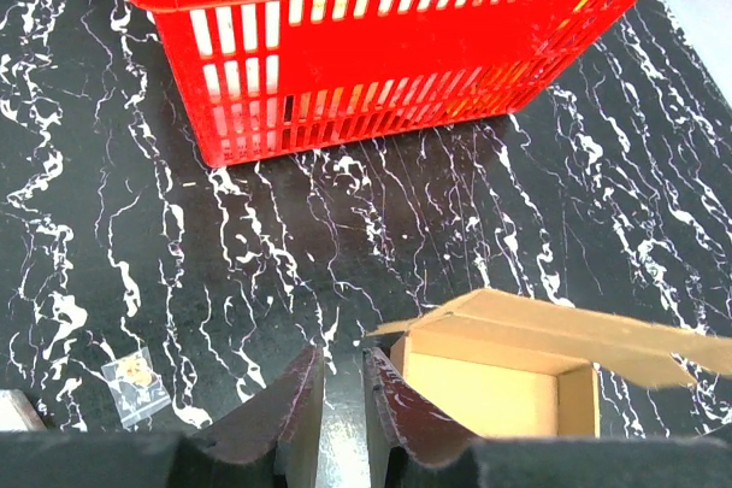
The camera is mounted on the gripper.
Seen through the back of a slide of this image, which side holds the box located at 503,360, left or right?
left
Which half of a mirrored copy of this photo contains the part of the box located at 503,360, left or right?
left
